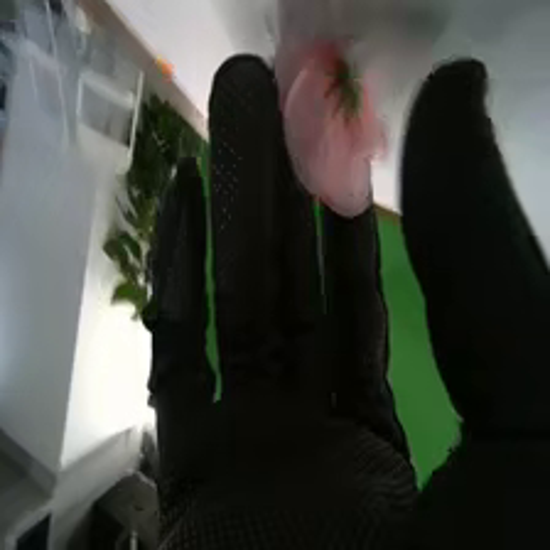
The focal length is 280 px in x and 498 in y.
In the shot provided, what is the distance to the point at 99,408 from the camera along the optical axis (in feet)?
9.235

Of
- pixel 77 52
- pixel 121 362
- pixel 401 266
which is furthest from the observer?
pixel 121 362

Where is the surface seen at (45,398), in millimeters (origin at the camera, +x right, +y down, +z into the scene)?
(-2092, 638, 2475)

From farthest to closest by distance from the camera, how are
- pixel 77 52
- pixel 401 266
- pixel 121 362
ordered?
pixel 121 362 > pixel 77 52 > pixel 401 266

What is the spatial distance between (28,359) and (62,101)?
4.410 ft

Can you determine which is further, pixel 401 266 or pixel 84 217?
pixel 84 217

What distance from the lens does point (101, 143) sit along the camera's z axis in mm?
2316

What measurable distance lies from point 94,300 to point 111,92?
108.4 cm

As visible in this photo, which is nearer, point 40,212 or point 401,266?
point 401,266

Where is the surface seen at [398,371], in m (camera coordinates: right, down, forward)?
(0.460, 0.211, 1.049)

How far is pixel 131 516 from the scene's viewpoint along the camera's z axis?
2924 millimetres

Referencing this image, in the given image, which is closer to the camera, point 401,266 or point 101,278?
point 401,266

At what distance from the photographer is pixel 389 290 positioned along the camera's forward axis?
1.055 metres

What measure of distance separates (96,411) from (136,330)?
59.5 centimetres

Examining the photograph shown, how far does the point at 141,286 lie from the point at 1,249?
1246 millimetres

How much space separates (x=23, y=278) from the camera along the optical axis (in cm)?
249.5

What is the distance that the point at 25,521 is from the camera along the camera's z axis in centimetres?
226.6

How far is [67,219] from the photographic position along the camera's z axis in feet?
8.000

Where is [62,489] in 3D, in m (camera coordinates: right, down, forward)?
(-1.981, 1.124, 2.533)

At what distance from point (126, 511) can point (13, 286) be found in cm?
164.5

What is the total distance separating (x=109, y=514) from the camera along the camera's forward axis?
286.5 centimetres

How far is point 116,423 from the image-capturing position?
10.087ft

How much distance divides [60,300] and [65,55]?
1.177 meters
